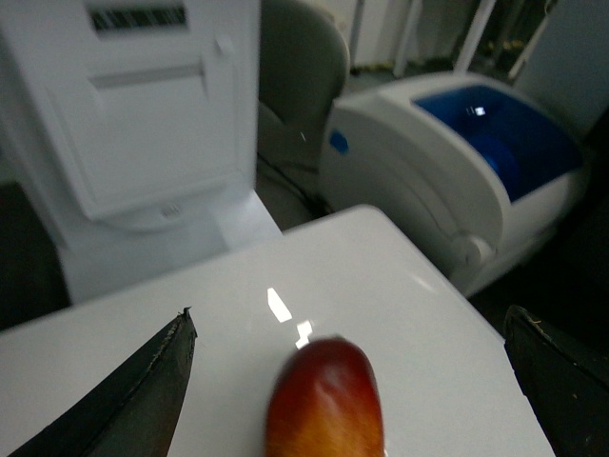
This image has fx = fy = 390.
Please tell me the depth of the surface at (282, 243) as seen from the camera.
Roughly 12.8 inches.
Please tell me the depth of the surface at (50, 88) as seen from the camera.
Roughly 8.2 inches.
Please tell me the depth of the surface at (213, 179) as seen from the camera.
Roughly 12.4 inches.
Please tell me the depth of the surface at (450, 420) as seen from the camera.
Roughly 9.8 inches.
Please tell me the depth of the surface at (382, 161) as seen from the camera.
Roughly 14.7 inches.
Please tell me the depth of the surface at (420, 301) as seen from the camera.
Roughly 12.5 inches.
